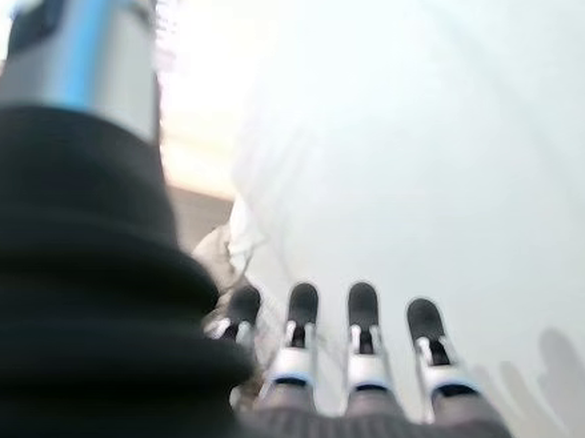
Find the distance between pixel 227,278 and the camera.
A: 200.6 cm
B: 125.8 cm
B: 125.8 cm
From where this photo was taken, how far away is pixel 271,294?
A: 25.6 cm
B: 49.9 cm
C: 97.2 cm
C: 97.2 cm
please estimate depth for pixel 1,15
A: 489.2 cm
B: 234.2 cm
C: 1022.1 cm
B: 234.2 cm
